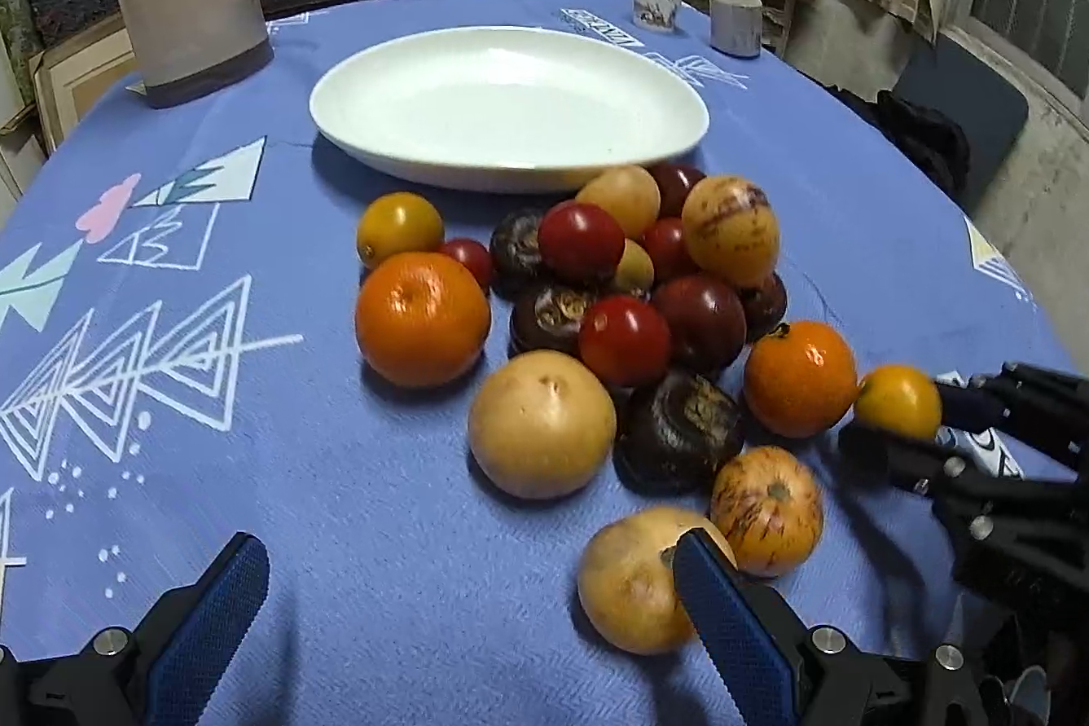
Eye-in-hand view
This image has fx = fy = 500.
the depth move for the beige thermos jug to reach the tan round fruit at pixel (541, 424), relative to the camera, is closer
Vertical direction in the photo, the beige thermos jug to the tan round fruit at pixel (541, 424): down.
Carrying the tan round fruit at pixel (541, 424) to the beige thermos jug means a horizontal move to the left in the frame.
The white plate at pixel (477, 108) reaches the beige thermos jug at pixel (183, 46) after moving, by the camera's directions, 11.8 inches to the left, 6.1 inches up and 1.8 inches forward.
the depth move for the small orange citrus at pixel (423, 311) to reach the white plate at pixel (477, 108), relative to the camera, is farther
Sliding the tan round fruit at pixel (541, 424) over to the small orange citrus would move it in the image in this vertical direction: up.
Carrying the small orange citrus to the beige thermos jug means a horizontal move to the left in the frame.
